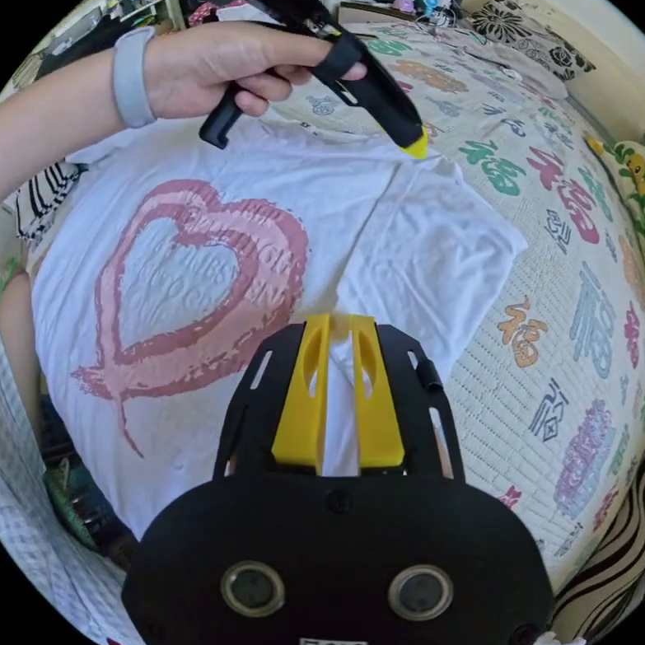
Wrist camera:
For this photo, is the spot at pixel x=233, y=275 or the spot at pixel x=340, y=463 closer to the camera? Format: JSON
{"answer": "spot at pixel x=340, y=463"}
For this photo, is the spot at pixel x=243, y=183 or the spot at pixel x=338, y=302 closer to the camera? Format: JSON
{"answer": "spot at pixel x=338, y=302"}
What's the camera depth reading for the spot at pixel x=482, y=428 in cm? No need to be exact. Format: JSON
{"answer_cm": 14}
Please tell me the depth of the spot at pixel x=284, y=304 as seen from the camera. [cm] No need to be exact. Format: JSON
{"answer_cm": 16}
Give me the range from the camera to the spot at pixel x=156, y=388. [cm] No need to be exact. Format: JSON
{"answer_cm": 15}
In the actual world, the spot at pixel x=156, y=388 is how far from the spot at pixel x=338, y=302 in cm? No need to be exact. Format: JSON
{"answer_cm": 16}
